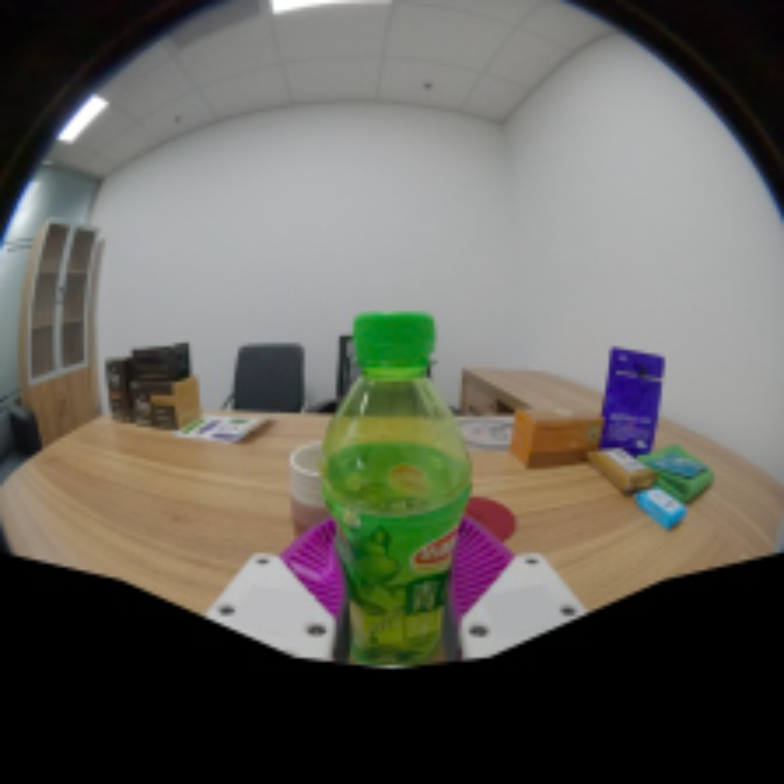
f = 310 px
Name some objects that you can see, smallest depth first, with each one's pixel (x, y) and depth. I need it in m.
1. white cup: [306, 463]; 0.281 m
2. red round coaster: [488, 512]; 0.308 m
3. orange box: [540, 439]; 0.407 m
4. purple bag: [631, 397]; 0.419 m
5. black box: [155, 362]; 0.457 m
6. black office chair: [267, 376]; 1.402 m

